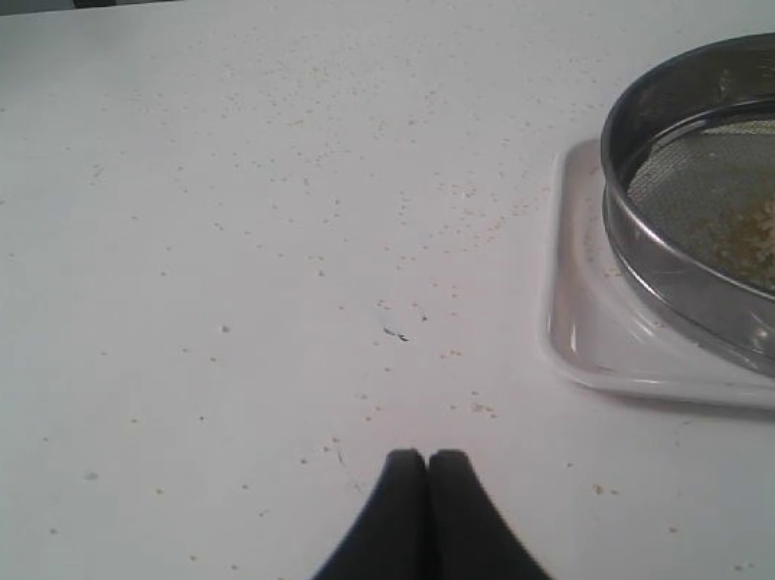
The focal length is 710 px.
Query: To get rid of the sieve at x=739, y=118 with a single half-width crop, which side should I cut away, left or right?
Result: Right.
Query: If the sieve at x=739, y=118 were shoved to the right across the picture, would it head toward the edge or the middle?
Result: The edge.
